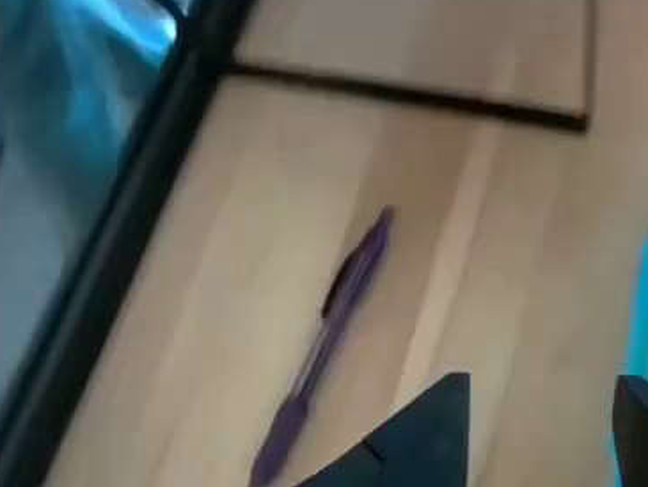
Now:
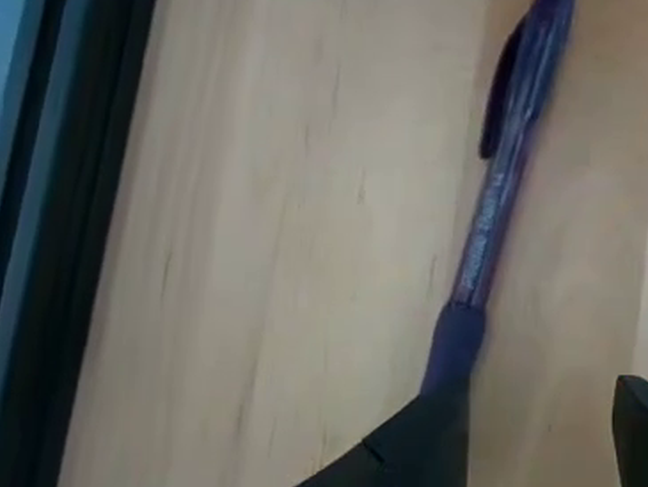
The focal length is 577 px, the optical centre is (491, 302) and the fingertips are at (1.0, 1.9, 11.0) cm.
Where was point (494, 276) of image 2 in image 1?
[317, 383]
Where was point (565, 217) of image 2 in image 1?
[359, 354]
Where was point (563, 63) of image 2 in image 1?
[373, 272]
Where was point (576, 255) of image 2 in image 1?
[360, 375]
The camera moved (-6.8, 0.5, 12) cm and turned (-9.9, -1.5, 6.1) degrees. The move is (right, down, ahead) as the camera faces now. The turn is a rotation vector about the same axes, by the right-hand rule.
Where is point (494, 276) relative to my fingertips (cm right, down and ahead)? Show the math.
Match in image 1: (317, 383)
Lens distortion: small
With the camera's turn undone = (317, 383) rotated by (9.9, 1.5, -6.1) degrees = (339, 300)
Disparity in x = 339 - 494 = -155 px
Pixels from centre = 339 - 491 = -152 px
Depth = (focal length · move right - pixels from centre · move ahead) / disparity = (577 · (-6.8) - (-152) · 12) / (-155) = (-3923.6 - (-1824)) / (-155) = -2099.6 / (-155) = 13.5 cm
Right of the camera = (x - centre x) · depth / focal length = (494 - 491) · 13.5 / 577 = 0.1 cm
Down from the camera = (y - centre y) · depth / focal length = (276 - 302) · 13.5 / 577 = -0.6 cm
From the fingertips = (right, down, depth) - fingertips = (0.1, -0.6, 13.5) - (1.0, 1.9, 11.0) = (-0.9, -2.5, 2.5) cm
Would closing now pinch that exact spot? no
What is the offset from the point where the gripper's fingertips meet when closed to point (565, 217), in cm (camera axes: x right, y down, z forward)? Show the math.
Match in image 1: (359, 354)
Lens distortion: small
With the camera's turn undone = (359, 354) rotated by (9.9, 1.5, -6.1) degrees = (376, 267)
Disparity in x = 376 - 565 = -189 px
Pixels from centre = 376 - 491 = -115 px
Depth = (focal length · move right - pixels from centre · move ahead) / disparity = (577 · (-6.8) - (-115) · 12) / (-189) = (-3923.6 - (-1380)) / (-189) = -2543.6 / (-189) = 13.5 cm
Right of the camera = (x - centre x) · depth / focal length = (565 - 491) · 13.5 / 577 = 1.7 cm
Down from the camera = (y - centre y) · depth / focal length = (217 - 302) · 13.5 / 577 = -2.0 cm
From the fingertips = (right, down, depth) - fingertips = (1.7, -2.0, 13.5) - (1.0, 1.9, 11.0) = (0.7, -3.9, 2.5) cm
Would closing now pinch that exact spot? no
